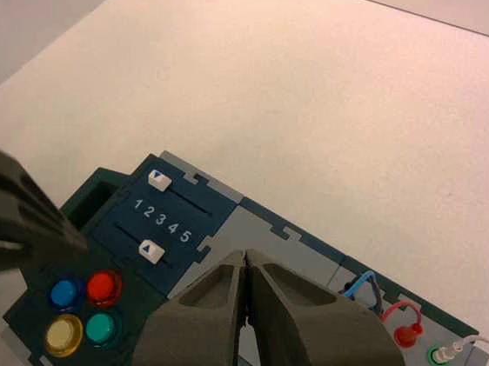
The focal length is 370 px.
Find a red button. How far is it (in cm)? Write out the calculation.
Pixel: (104, 282)
Opposite edges: (104, 270), (104, 307)
Size in the image = 307 − 270 = 37 px
True size ≈ 3.0 cm
Depth = focal length × true size / size in the image = 370 × 3.0 / 37 = 30.0 cm
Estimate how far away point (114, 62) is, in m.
0.58
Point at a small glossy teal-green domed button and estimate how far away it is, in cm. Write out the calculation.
Pixel: (102, 324)
Opposite edges: (87, 336), (114, 320)
Size in the image = √((114 − 87)² + (336 − 320)²) = 31 px
True size ≈ 2.4 cm
Depth = focal length × true size / size in the image = 370 × 2.4 / 31 = 28.6 cm
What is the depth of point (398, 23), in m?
0.51
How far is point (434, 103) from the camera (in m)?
0.44
